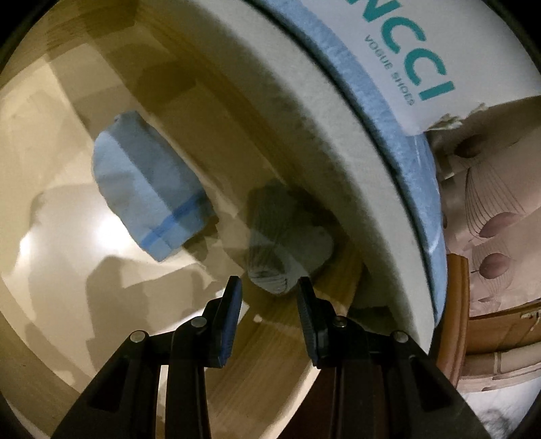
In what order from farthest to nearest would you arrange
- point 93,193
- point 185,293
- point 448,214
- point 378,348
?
point 448,214 → point 185,293 → point 93,193 → point 378,348

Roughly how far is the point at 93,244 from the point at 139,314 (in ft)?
0.192

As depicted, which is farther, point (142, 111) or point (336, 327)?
point (142, 111)

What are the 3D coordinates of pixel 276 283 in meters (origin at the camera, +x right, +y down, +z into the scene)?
(0.004, 0.043, 0.159)

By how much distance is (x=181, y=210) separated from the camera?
0.120 meters

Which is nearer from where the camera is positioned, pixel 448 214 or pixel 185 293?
pixel 185 293

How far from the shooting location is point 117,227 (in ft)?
0.378

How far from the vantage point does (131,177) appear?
0.103 meters

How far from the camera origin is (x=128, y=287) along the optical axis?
0.117 meters

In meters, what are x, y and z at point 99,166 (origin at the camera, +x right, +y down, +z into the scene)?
(-0.106, -0.038, 0.093)

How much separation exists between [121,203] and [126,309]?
0.074m

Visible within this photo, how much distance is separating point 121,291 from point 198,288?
0.198 ft

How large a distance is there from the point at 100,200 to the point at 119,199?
2.5 cm

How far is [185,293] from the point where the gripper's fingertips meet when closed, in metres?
0.068

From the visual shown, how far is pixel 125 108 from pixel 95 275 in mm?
123

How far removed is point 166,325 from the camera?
0.425ft

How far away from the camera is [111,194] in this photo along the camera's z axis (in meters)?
0.100

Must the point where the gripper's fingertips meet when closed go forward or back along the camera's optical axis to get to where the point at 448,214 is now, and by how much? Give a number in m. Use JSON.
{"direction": "forward", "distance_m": 0.097}

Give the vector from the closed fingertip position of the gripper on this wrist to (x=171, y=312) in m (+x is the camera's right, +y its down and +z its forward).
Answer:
(-0.075, 0.025, 0.004)

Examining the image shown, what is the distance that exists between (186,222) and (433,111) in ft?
0.464

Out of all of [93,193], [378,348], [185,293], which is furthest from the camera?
[185,293]

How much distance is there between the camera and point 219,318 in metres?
0.076

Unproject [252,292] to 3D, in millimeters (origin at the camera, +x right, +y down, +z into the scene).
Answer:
(-17, 56, 177)

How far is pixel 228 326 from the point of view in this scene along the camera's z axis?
0.075 m

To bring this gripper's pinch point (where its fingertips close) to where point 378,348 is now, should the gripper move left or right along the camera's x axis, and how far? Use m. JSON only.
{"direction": "right", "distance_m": 0.039}

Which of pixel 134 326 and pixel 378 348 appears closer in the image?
pixel 378 348

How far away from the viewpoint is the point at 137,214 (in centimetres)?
10.8
